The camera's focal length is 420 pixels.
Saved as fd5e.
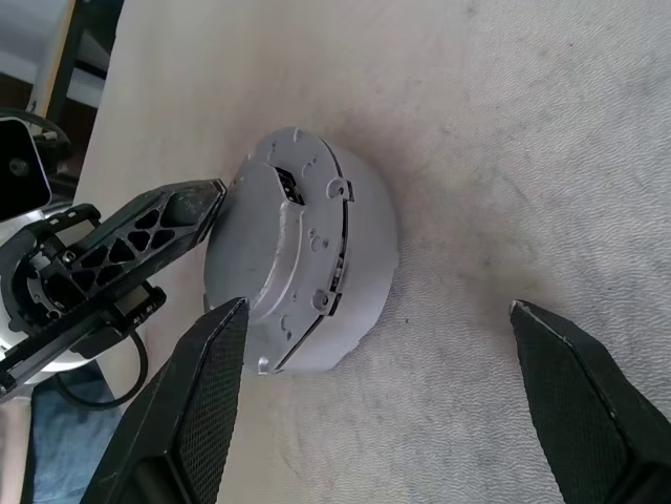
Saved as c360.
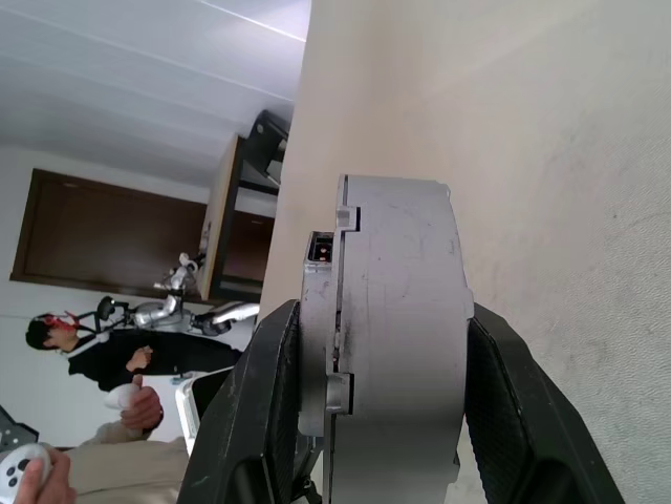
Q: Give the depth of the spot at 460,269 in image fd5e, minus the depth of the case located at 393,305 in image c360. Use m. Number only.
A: 0.045
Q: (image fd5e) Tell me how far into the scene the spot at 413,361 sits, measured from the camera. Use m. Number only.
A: 0.131
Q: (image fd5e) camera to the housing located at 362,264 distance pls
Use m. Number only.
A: 0.124
